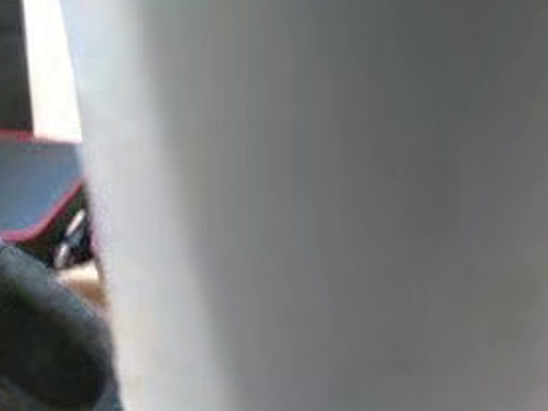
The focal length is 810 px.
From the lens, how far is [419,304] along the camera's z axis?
49 millimetres

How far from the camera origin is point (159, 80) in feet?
0.163

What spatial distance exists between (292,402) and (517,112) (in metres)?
0.023

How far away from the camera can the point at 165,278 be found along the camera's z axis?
54 millimetres

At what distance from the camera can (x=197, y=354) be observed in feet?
0.181

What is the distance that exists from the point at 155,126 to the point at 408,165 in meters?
0.016

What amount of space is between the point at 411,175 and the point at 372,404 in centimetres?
1.5

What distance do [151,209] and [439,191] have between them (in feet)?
0.062

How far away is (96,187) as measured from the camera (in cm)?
6.2

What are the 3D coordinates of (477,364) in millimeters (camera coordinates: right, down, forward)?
(12, 10, 50)

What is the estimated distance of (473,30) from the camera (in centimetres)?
4.4

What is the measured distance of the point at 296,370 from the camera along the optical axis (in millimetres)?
52

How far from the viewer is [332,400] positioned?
0.172ft

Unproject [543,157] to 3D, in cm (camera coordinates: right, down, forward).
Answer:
(1.5, -0.3, 4.6)

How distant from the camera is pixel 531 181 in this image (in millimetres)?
46

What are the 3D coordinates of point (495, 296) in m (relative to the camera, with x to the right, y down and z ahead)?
(0.013, 0.005, 0.049)
